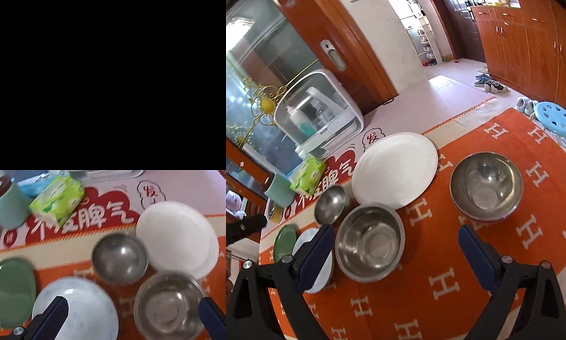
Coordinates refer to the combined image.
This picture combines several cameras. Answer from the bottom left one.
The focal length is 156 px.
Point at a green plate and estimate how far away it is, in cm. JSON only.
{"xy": [11, 292], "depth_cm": 28.1}
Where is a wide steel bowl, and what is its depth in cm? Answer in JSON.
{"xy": [168, 308], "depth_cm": 31.2}
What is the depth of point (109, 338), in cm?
25.9
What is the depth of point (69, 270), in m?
0.327
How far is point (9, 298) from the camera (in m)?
0.275
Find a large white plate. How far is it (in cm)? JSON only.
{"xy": [176, 239], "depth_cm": 38.6}
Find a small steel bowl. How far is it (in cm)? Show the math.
Location: (120, 258)
Opposite edges: (91, 259), (148, 259)
Size in pixels = 148 − 91 = 57 px
Physical size ≈ 10.9 cm
Distance = focal length × physical size / size in pixels = 156 × 10.9 / 57 = 29.8 cm
